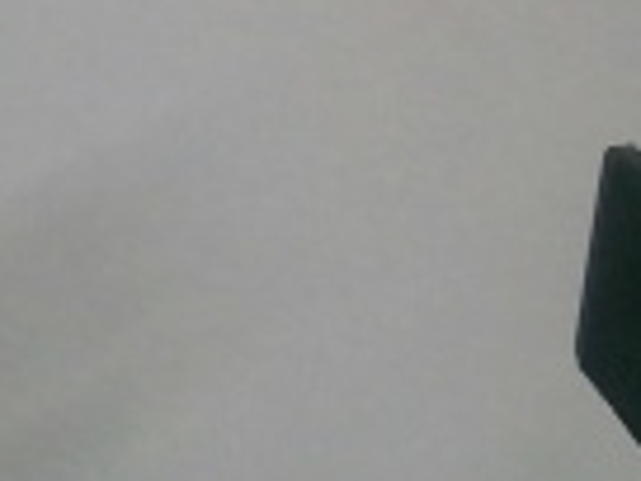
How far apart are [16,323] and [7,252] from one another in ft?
0.042

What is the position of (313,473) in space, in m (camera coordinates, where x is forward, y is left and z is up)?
(0.175, 0.002, -0.039)

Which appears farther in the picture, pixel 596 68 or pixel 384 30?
pixel 596 68

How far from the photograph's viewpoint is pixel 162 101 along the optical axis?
195mm

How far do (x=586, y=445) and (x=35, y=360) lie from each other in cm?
10.7

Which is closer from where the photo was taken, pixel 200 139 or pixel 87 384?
pixel 87 384

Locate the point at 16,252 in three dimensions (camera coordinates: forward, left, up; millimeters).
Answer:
(167, 51, -2)

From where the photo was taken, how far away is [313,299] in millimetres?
191

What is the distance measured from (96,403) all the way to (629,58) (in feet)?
0.556

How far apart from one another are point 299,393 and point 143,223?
0.040m

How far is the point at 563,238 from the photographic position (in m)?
0.228

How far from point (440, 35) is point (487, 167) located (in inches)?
1.36

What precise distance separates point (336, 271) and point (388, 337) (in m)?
0.015

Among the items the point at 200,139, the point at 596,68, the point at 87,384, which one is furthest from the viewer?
the point at 596,68

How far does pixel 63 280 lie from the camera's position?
0.169 meters

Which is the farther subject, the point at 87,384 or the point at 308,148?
the point at 308,148

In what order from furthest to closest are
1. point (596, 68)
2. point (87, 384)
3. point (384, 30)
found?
point (596, 68) > point (384, 30) > point (87, 384)

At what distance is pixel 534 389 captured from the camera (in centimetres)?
20.6

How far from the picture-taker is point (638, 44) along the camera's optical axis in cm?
27.2

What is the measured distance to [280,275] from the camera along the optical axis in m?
0.190

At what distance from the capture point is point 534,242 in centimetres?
22.4

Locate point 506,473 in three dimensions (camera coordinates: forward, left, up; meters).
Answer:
(0.194, -0.033, -0.042)

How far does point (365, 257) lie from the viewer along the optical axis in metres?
0.201
